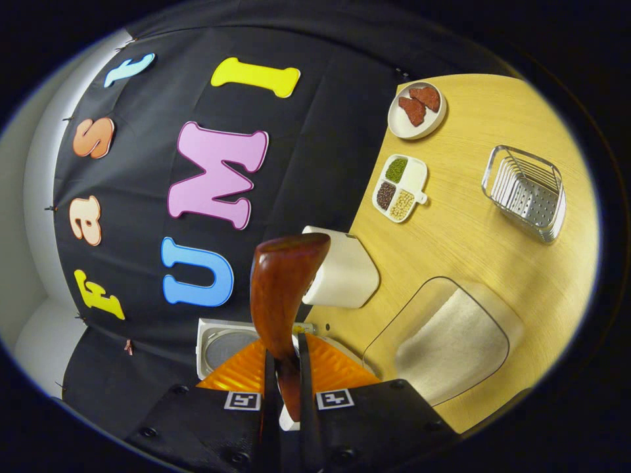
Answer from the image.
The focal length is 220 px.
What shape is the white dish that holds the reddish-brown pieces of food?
The dish is round.
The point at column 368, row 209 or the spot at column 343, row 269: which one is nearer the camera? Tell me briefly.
The spot at column 343, row 269.
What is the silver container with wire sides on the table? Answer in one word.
Basket
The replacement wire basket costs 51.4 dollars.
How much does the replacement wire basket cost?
The replacement wire basket costs 51.4 dollars.
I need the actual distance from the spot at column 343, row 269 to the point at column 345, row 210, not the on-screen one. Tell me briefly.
Close to 0.370 m.
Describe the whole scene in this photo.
A wide-angle view shows a gripper holding a reddish-brown object beside a light wooden table. On the table are a wire basket, a clear container, a white container, a divided dish of small grains and a dish of reddish-brown food. A black backdrop with large colourful letters fills much of the left side.
